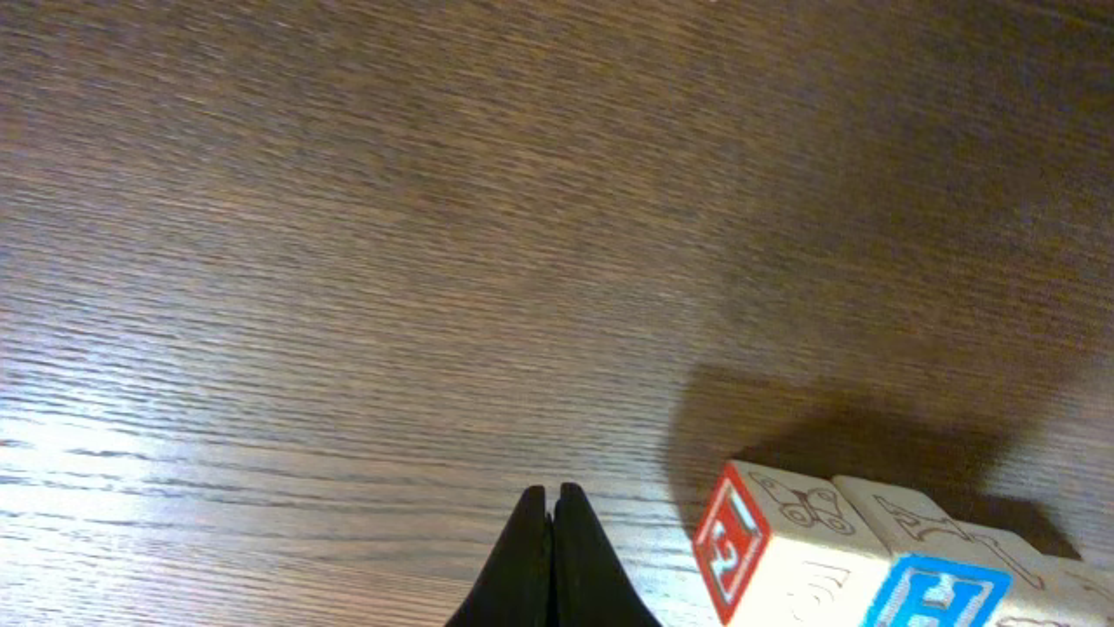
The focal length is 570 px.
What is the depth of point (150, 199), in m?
0.123
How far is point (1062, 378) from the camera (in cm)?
15.2
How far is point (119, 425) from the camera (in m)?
0.139
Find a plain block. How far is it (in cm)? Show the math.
Location: (791, 554)
Edges: (697, 534), (885, 576)
Span in the image = sqrt((885 - 697)**2 + (576 - 534)**2) = 193 px
Real span ~ 4.6 cm
Distance from the camera = focal length * real span / span in the image = 570 * 4.6 / 193 = 13.6 cm
